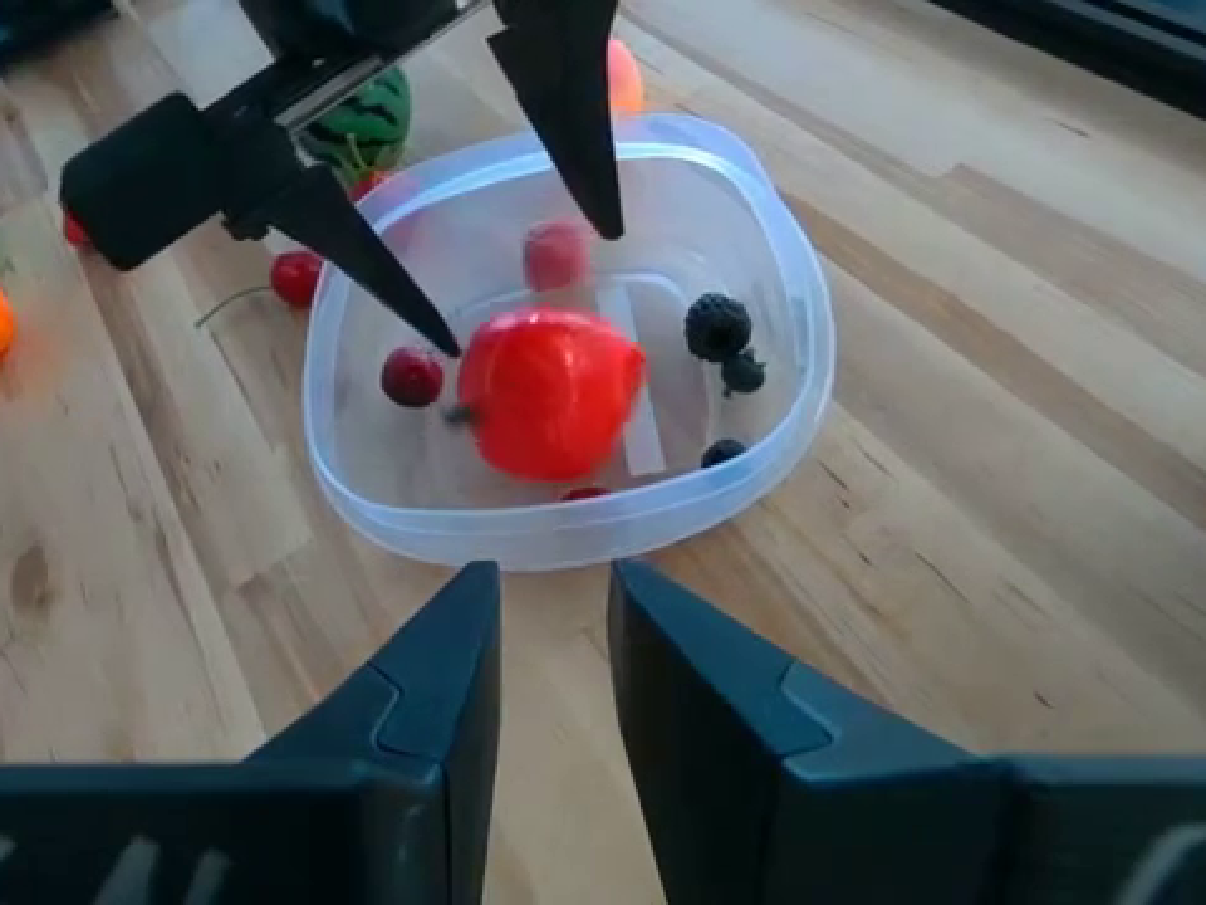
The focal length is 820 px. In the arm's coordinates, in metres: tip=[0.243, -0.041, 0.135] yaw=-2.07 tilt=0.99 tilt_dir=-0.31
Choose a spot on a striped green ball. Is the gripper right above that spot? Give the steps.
Striped green ball: at (355, 137)
Going straight down, the gripper lands at: (672, 816)
Gap right in the picture ≈ -0.106 m
Gap up in the picture ≈ 0.291 m
Picture right, in the arm's axes = (cos(yaw), sin(yaw)) = (cos(-2.07), sin(-2.07)) = (-0.479, -0.878)
Picture up, in the arm's axes = (-sin(yaw), cos(yaw)) = (0.878, -0.479)
Move = gap right × picture right + gap up × picture up = -0.106 × (-0.479, -0.878) + 0.291 × (0.878, -0.479) = (0.306, -0.046) m
Target = tip + move = (0.243, -0.041) + (0.306, -0.046) = (0.549, -0.087) m
Distance to move = √(0.306² + (-0.046)²) = 0.309 m
Lined up (within 0.02 m)? 0.309 ≥ 0.02, so no
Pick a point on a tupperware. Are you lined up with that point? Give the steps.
Tupperware: at (712, 240)
Going straight down, the gripper lands at: (672, 816)
Gap right in the picture ≈ 0.043 m
Gap up in the picture ≈ 0.219 m
Picture right, in the arm's axes = (cos(yaw), sin(yaw)) = (cos(-2.07), sin(-2.07)) = (-0.479, -0.878)
Picture up, in the arm's axes = (-sin(yaw), cos(yaw)) = (0.878, -0.479)
Move = gap right × picture right + gap up × picture up = 0.043 × (-0.479, -0.878) + 0.219 × (0.878, -0.479) = (0.172, -0.143) m
Target = tip + move = (0.243, -0.041) + (0.172, -0.143) = (0.415, -0.184) m
Distance to move = √(0.172² + (-0.143)²) = 0.224 m
Lined up (within 0.02 m)? 0.224 ≥ 0.02, so no
